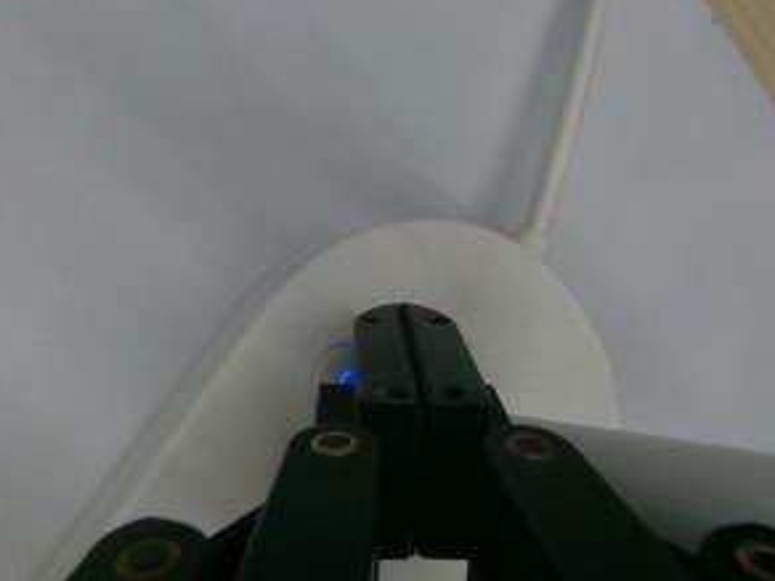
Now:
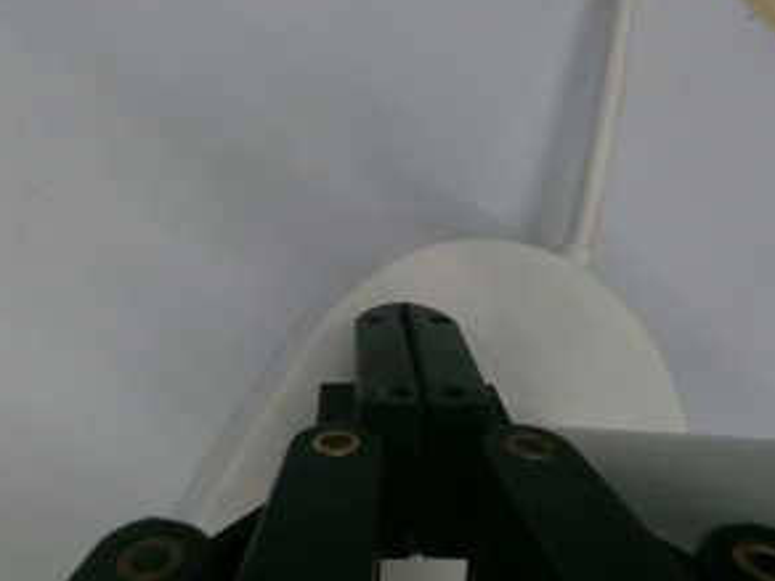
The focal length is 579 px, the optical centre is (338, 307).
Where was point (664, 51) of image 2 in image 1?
[631, 46]
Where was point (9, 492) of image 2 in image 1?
out of view
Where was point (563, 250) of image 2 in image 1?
[520, 237]
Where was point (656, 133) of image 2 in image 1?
[615, 127]
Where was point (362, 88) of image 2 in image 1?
[331, 51]
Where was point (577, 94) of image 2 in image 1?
[544, 79]
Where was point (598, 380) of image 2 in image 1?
[542, 368]
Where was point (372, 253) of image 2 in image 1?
[330, 225]
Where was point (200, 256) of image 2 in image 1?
[149, 214]
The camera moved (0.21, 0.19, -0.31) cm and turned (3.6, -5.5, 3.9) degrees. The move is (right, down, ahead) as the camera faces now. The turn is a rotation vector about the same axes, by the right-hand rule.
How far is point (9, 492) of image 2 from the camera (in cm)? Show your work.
Same point in image 1: out of view, so can't triangulate
Depth: about 11.8 cm
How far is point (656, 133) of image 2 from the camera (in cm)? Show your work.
Same point in image 1: (615, 127)
Lens distortion: small
Without the rotation = (615, 127) rotated by (-3.6, 5.5, -3.9) degrees = (668, 137)
Disparity in x = 668 - 656 = 12 px
Pixels from centre = 668 - 338 = 330 px
Depth = (focal length * move right - pixels from centre * move ahead) / disparity = (579 * 0.21 - 330 * (-0.31)) / 12 = (121.59 - (-102.3)) / 12 = 223.89 / 12 = 18.7 cm
